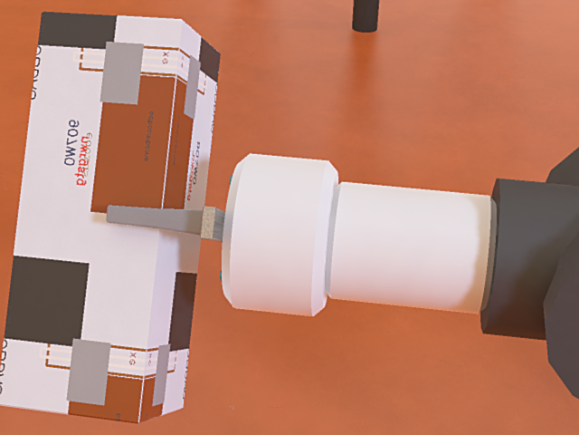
**Which object, the point at (191, 195) or the point at (514, 41), has more distance to the camera?**
The point at (514, 41).

**Guess how far the box at pixel (83, 267) is from the lens. Give it in cm. Write numbers in words.**
Forty-nine centimetres.

**The point at (425, 213) closer than the point at (476, 332)? (yes/no)**
Yes.

**How far into the scene is the point at (178, 112), counting from the camera (cm)? Write numbers in words.**
Fifty centimetres.

**How far back from the lens is the point at (118, 307) (cm)? Write numbers in words.**
Forty-nine centimetres.

**Report the point-to-point distance between the point at (476, 332) and the point at (118, 307). Give it in cm. Write numbers in words.**
Thirty centimetres.

